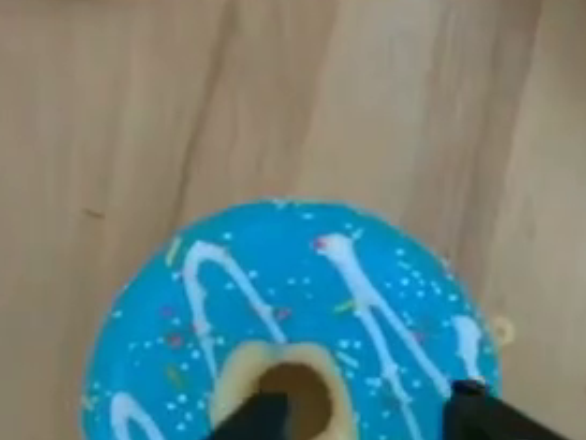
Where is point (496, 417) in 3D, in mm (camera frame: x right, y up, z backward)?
(26, -25, -85)

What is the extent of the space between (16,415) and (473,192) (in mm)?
116

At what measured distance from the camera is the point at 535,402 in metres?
0.149

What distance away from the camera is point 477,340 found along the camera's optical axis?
129mm

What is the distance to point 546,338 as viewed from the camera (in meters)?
0.151

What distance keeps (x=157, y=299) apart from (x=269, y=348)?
0.023 m

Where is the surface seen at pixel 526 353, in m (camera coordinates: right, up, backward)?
(0.052, -0.029, -0.151)

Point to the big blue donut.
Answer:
(297, 404)

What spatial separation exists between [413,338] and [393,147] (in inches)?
1.99

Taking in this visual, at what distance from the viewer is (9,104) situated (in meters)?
0.169

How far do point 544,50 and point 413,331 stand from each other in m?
0.077

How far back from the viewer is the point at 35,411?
156 millimetres

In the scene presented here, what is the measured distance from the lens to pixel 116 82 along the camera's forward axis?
0.168 meters

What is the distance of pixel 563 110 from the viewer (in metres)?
0.159

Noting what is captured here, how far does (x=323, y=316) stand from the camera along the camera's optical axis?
12.9 cm

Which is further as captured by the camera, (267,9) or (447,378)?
(267,9)

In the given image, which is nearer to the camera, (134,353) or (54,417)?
(134,353)
